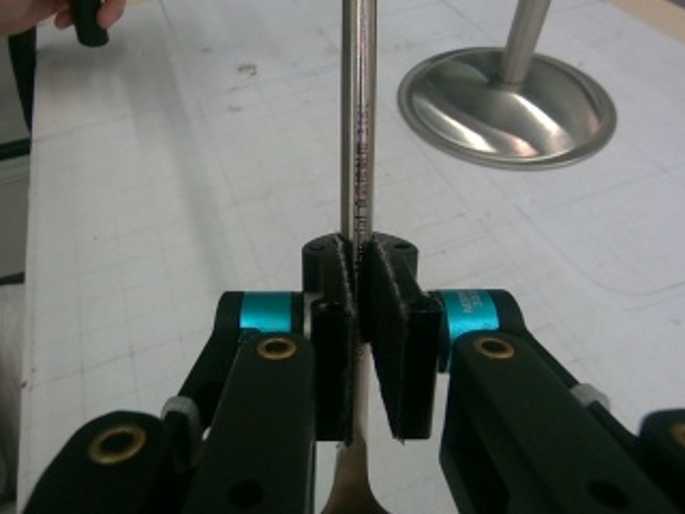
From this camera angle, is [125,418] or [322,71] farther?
[322,71]

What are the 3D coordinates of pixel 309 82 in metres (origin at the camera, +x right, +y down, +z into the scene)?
(-0.026, -0.136, 0.362)

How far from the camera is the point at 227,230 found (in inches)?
10.36

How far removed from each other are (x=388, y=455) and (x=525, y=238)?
0.141m

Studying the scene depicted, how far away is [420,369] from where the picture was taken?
80 millimetres

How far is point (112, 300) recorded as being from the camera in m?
0.233

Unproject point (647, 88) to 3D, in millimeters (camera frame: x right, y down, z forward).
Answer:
(222, -123, 355)

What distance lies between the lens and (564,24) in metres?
0.422

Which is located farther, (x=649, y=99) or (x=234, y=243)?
(x=649, y=99)

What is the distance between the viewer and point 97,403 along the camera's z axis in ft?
0.651

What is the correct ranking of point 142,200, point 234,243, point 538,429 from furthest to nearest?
point 142,200
point 234,243
point 538,429

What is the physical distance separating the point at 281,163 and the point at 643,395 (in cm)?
22.6

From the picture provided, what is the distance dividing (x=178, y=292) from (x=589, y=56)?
0.366 meters

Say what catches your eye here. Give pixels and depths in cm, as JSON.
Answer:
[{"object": "shaft", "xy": [358, 129], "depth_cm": 10.6}]

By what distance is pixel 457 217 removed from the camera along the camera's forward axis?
27.0cm

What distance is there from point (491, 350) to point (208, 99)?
33.0 cm

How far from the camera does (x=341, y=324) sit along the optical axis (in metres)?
0.079

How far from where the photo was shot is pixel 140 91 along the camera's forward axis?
1.170ft
